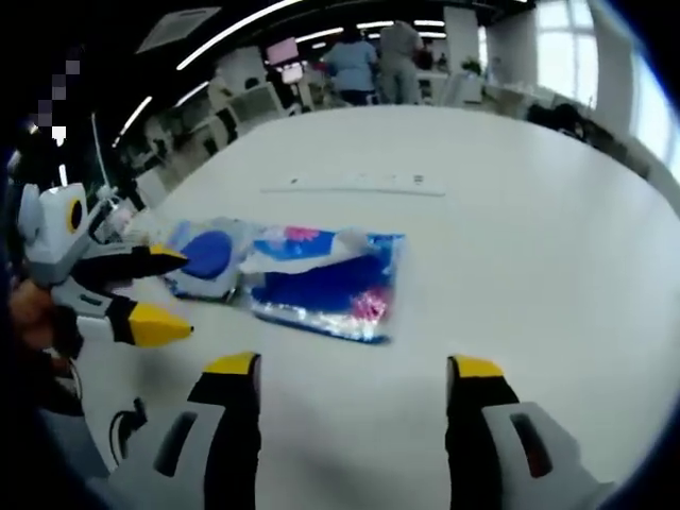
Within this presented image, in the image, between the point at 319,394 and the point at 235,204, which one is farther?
the point at 235,204

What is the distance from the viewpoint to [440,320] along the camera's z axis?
0.166 metres

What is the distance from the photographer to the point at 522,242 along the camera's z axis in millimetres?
197

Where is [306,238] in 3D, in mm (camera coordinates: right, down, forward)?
(-46, -22, 234)

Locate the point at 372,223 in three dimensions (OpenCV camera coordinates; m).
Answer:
(0.026, -0.040, 0.253)

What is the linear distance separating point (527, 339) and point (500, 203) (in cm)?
18.5

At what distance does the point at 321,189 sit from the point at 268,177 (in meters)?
0.143

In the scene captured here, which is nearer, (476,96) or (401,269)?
(401,269)

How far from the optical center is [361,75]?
1.709 meters

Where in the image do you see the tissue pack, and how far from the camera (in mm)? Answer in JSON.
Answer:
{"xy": [328, 283], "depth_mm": 183}

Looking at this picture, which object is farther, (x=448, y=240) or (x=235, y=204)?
(x=235, y=204)

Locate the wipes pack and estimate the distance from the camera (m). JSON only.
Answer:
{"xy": [206, 255], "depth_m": 0.249}

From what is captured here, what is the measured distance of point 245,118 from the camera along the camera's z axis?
5.010 feet

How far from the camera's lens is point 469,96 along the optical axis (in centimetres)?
230.4

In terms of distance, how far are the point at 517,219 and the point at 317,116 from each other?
2.463ft

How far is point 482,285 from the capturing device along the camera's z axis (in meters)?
0.177

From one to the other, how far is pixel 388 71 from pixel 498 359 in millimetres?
2525

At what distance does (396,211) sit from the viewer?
10.22 inches

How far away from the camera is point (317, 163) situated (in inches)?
15.37
